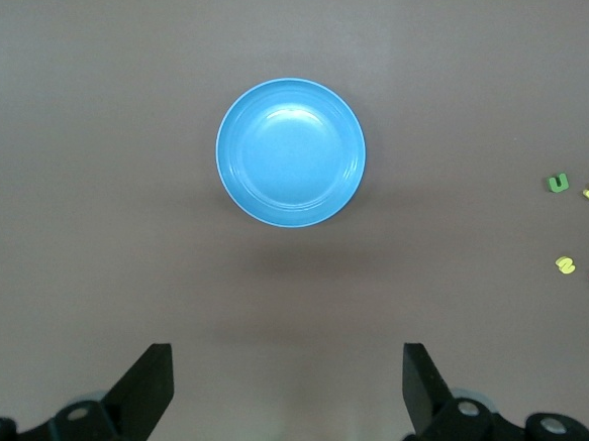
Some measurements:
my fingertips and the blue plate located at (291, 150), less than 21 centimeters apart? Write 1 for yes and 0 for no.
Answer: 0
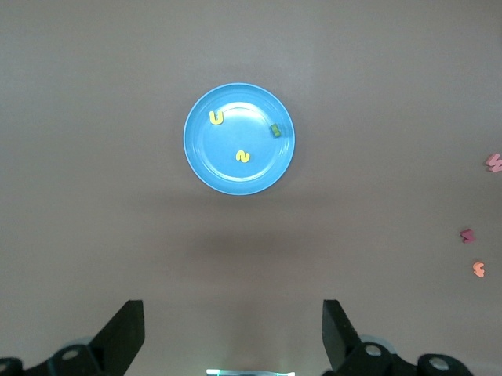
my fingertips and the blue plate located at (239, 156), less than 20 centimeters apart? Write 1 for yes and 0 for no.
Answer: 0
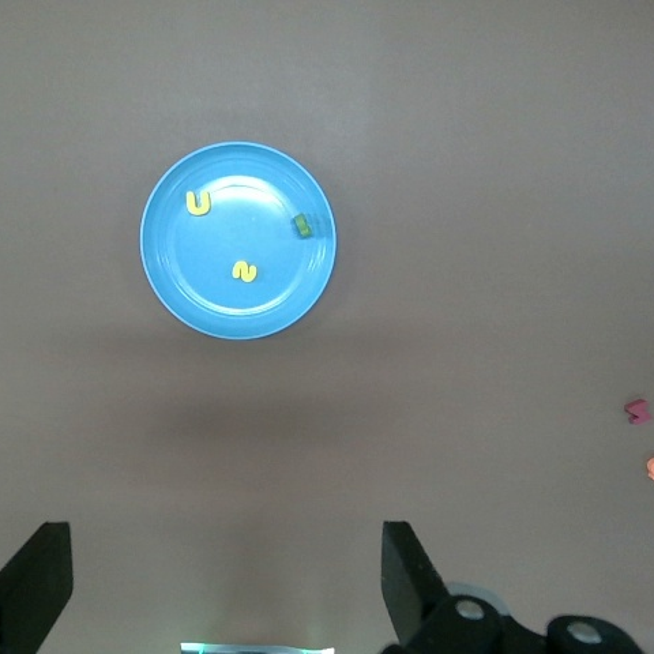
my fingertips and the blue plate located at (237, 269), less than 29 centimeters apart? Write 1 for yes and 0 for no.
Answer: 0
